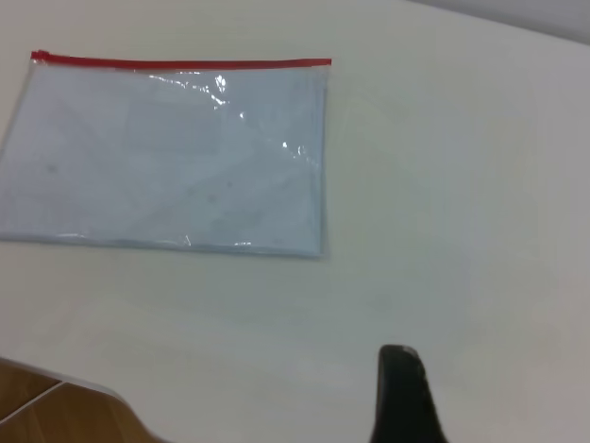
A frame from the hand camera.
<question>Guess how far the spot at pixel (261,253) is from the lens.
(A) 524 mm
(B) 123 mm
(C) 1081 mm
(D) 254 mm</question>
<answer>(A) 524 mm</answer>
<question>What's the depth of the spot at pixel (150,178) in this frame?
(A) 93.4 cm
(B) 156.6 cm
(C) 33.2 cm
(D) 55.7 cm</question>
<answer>(D) 55.7 cm</answer>
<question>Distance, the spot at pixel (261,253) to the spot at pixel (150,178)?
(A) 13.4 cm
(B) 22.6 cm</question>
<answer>(A) 13.4 cm</answer>
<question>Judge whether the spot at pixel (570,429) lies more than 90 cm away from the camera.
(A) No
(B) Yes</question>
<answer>(A) No</answer>
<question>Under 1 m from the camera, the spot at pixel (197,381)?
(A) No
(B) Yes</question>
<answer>(B) Yes</answer>
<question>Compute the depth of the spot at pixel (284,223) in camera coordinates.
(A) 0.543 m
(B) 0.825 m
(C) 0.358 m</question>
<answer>(A) 0.543 m</answer>
